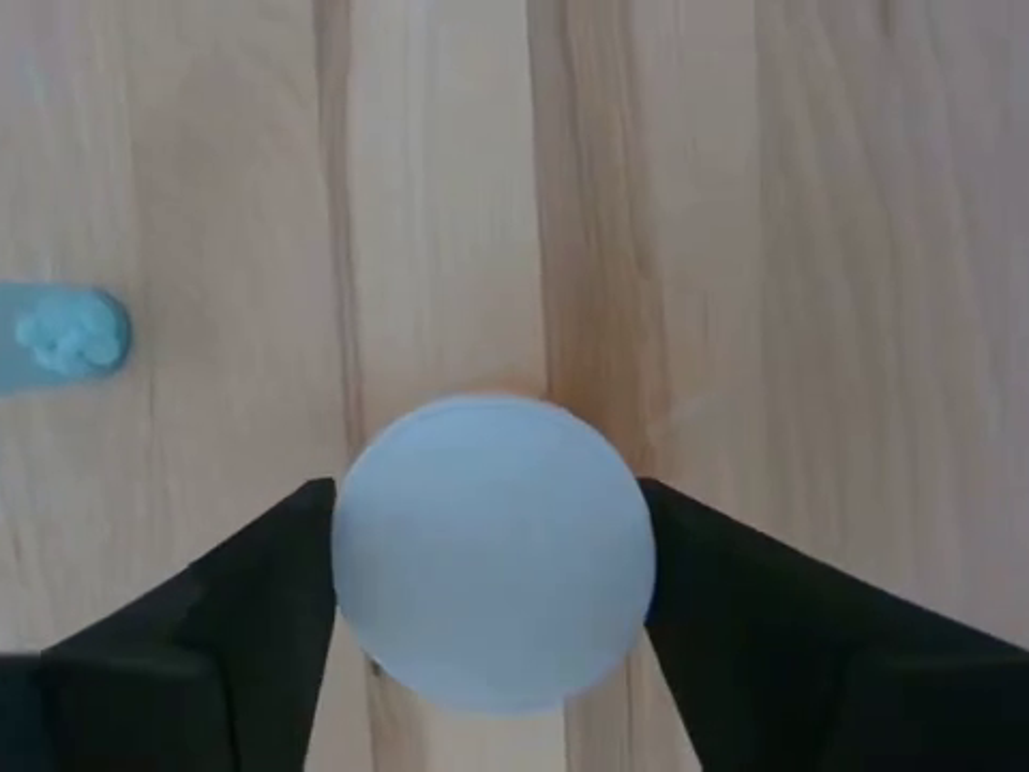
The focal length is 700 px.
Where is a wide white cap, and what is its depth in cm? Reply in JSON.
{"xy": [494, 550], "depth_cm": 9.4}
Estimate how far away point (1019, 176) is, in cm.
14.1
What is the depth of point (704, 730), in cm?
8.3
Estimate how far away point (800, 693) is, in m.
0.064
